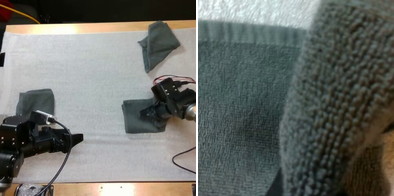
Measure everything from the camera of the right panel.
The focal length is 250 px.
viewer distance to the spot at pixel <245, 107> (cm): 15.8
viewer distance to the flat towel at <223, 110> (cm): 16.2
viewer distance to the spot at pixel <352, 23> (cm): 7.4
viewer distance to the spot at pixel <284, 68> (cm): 15.7
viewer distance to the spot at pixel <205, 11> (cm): 19.3
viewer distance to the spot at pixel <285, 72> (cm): 15.7
